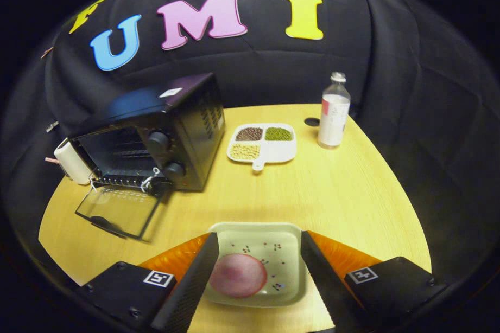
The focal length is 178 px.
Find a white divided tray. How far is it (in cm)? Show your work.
Pixel: (279, 150)
Edge pixels: (228, 147), (296, 147)
Span in the image = 296 - 228 = 68 px
Real span ~ 15.4 cm
Distance from the camera = focal length * real span / span in the image = 178 * 15.4 / 68 = 40.3 cm
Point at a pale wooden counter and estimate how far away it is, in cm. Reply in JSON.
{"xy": [338, 194], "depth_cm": 28.8}
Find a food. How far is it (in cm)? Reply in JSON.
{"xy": [238, 275], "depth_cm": 18.7}
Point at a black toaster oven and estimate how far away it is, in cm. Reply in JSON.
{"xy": [159, 135], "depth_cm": 21.4}
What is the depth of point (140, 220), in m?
0.274
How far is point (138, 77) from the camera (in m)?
0.556
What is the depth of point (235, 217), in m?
0.280
